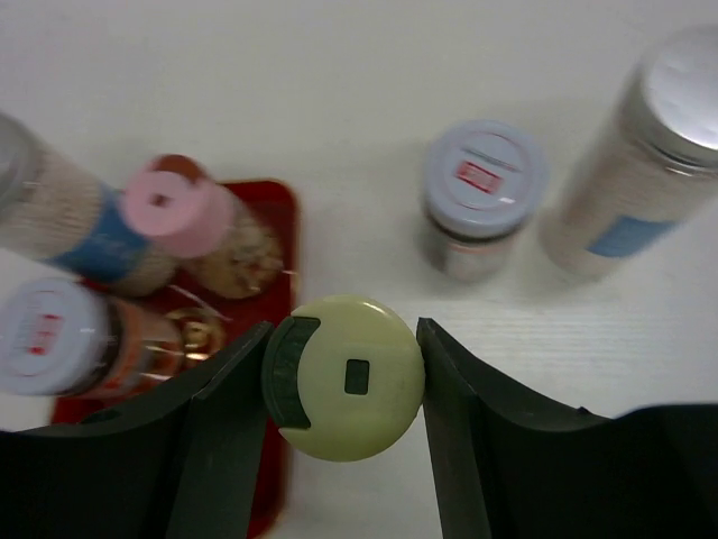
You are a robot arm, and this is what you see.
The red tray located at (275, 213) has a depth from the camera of thirty-three centimetres.
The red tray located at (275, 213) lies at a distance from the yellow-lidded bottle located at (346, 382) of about twenty-three centimetres.
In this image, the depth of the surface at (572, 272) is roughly twenty-nine centimetres.
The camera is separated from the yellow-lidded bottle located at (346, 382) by twelve centimetres.
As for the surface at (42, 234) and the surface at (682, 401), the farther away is the surface at (682, 401).
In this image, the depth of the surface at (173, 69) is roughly forty centimetres.
